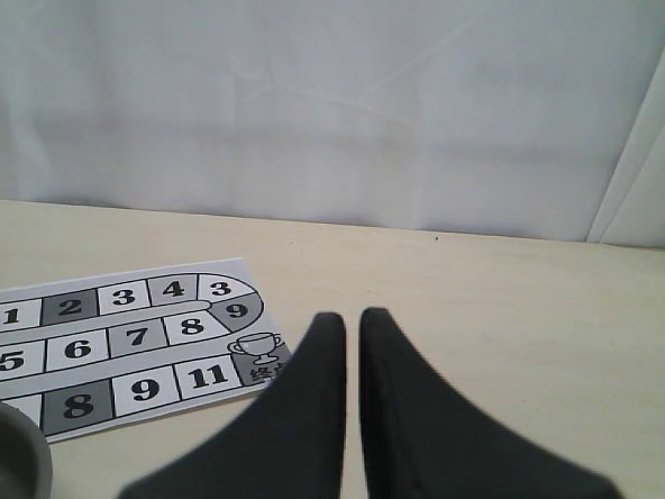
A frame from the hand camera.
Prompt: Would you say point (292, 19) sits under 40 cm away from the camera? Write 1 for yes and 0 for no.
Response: 0

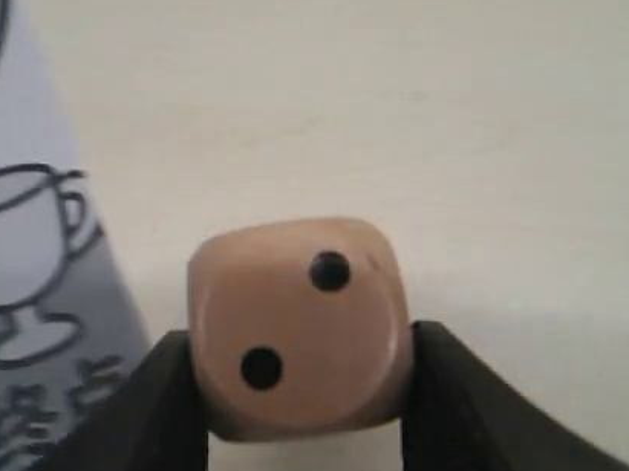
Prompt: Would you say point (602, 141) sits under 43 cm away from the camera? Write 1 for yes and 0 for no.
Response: 1

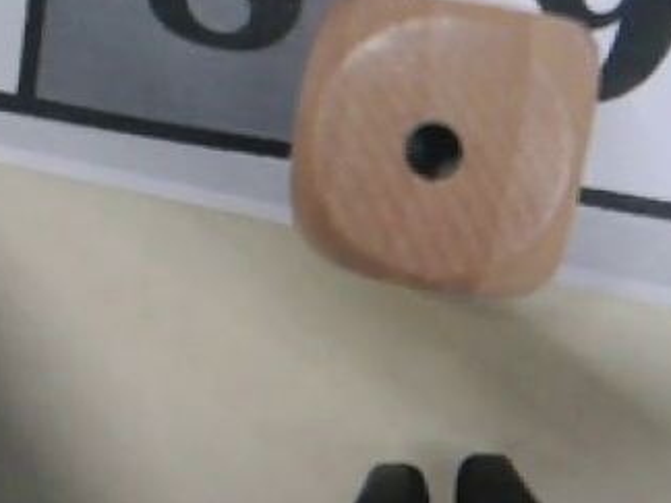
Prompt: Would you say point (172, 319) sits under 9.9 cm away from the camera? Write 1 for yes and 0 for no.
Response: 0

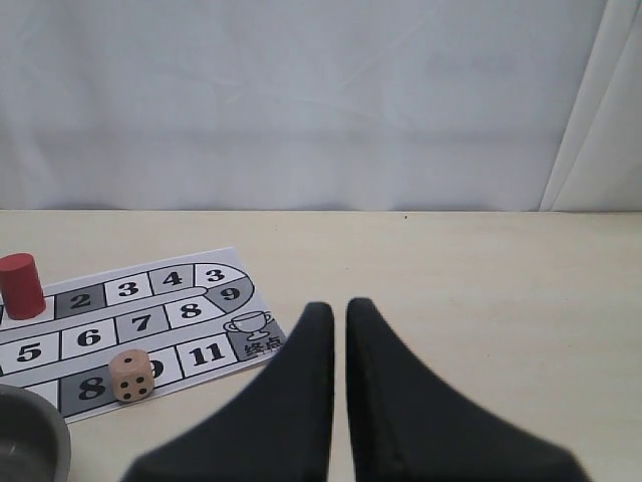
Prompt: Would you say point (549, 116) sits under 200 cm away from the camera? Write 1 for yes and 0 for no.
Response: 1

